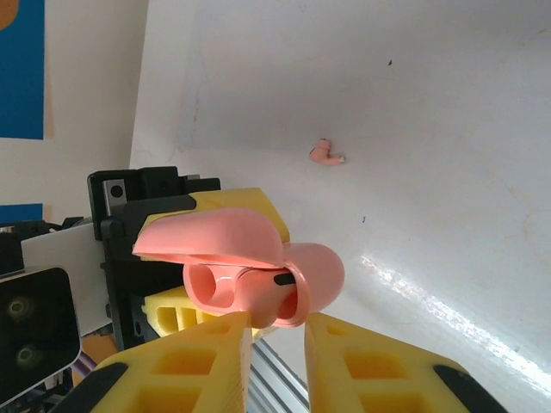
Give me the depth of point (x=466, y=311). I need it in cm. No need to be exact.
Answer: The depth is 23 cm.
Tell me the distance between the camera and point (x=331, y=339). I need it in cm. No need to be exact.
Answer: Its depth is about 7 cm.
What's the depth of point (x=536, y=292) in this frame? I need it in cm. No need to be exact.
Answer: I'd estimate 20 cm.
